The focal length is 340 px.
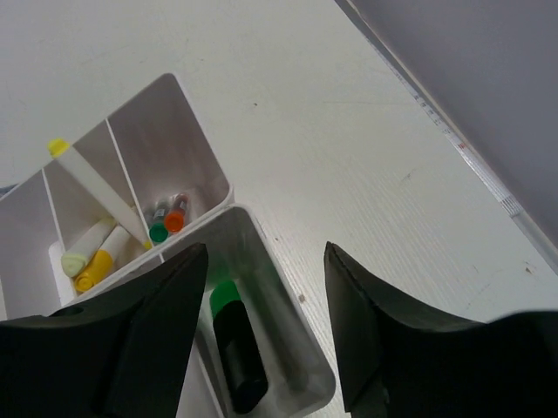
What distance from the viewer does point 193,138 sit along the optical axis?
0.200 metres

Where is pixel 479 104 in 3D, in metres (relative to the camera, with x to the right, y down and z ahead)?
(0.204, -0.112, 0.343)

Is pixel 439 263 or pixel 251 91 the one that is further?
pixel 251 91

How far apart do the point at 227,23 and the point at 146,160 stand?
262 millimetres

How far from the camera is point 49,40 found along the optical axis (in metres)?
0.389

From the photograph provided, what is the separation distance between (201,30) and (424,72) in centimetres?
26.9

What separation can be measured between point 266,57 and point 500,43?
23.4cm

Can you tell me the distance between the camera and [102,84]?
365 millimetres

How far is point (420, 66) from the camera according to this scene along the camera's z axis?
1.296 ft

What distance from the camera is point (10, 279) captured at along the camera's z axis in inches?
8.54

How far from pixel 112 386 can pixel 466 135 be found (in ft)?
1.342

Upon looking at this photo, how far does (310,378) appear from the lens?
15.0 cm

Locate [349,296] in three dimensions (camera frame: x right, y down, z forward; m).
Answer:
(0.021, 0.025, 0.102)

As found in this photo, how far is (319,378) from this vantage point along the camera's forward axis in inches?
5.66

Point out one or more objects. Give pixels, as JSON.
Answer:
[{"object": "green marker", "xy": [234, 348]}]

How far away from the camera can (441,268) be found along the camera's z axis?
0.299 m

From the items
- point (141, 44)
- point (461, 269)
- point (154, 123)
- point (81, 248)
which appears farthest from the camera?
point (141, 44)

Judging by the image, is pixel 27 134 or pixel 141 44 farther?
pixel 141 44
